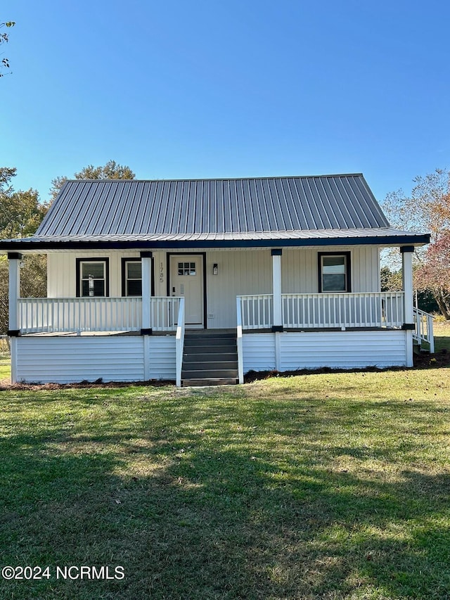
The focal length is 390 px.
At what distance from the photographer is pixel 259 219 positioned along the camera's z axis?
12.5 meters

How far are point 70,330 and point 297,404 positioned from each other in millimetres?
6082

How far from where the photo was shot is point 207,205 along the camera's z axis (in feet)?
43.4

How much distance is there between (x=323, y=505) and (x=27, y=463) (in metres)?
2.98

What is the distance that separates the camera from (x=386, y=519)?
2.88 m

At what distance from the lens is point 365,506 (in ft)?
10.1

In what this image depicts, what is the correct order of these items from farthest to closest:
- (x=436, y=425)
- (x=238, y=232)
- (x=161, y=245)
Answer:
(x=238, y=232), (x=161, y=245), (x=436, y=425)

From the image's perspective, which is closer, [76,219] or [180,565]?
[180,565]

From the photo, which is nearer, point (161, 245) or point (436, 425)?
point (436, 425)

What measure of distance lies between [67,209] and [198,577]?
497 inches

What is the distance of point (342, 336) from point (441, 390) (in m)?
3.07

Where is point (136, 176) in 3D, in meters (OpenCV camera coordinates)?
(-7.90, -10.93, 34.28)

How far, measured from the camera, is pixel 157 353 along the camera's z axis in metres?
9.63

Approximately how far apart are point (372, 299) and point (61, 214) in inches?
390

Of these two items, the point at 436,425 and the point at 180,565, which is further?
the point at 436,425

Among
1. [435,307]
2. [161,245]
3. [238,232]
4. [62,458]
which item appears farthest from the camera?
[435,307]

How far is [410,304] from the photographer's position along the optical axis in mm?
9867

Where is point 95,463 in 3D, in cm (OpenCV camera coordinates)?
(-134, 169, 398)

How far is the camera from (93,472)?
12.4ft

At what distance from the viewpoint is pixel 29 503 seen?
10.5ft

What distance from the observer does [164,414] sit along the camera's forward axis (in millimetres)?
5918

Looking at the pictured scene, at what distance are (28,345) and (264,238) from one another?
21.2ft

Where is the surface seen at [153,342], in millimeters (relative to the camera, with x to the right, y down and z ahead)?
(-1778, 1051, 9617)
